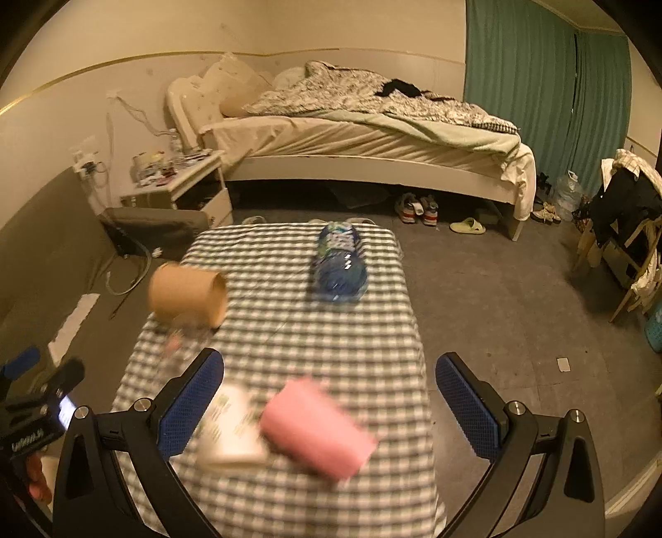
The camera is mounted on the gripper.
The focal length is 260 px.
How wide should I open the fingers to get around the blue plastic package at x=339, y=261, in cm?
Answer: 7.3cm
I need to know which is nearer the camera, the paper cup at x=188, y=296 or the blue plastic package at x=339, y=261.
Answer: The paper cup
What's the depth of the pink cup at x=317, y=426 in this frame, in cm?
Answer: 18.5cm
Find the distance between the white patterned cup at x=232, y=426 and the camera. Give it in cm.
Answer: 17.9cm
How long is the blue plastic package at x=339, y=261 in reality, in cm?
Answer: 11.8cm
